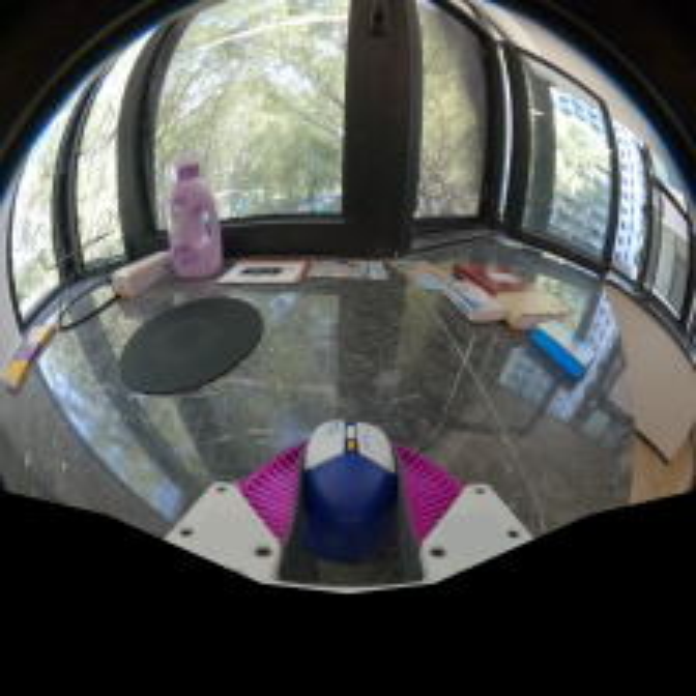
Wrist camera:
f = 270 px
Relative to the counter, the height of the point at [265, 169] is 20.5 cm.
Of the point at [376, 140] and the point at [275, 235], the point at [376, 140] is higher.
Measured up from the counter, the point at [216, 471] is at 0.0 cm.
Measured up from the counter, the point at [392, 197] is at 14.4 cm.
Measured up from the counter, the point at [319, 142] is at 26.4 cm.
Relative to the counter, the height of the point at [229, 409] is 0.0 cm.
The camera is 18.9 cm above the counter.
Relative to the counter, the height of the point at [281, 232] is 5.9 cm.
